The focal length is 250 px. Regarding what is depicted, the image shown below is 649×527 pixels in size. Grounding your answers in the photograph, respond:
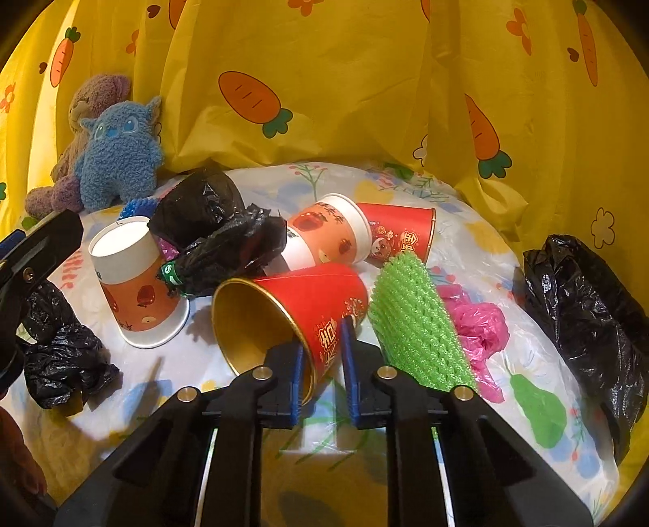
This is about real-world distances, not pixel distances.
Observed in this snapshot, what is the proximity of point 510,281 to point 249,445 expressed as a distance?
0.324m

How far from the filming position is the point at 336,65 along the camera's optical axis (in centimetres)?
29.6

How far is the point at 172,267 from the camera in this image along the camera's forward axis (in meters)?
0.122

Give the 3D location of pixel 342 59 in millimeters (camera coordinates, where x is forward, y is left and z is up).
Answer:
(287, -30, 314)

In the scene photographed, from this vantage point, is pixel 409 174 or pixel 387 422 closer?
pixel 387 422

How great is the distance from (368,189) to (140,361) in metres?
0.363

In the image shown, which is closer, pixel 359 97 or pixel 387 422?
pixel 387 422

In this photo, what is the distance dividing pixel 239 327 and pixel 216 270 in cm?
4.2

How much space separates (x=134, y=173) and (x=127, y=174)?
0.039 feet

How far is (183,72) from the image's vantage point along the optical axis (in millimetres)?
254

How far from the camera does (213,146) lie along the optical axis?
14.29 inches

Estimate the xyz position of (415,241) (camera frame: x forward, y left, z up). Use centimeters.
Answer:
(22.1, -8.6, 2.2)

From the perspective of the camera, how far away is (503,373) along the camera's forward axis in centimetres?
15.4

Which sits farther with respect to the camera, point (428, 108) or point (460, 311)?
point (428, 108)

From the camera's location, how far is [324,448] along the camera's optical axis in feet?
0.373

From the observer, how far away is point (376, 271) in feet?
0.807

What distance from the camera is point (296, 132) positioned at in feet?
1.322

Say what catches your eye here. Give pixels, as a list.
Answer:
- large black bag [584, 315]
- green foam net [417, 324]
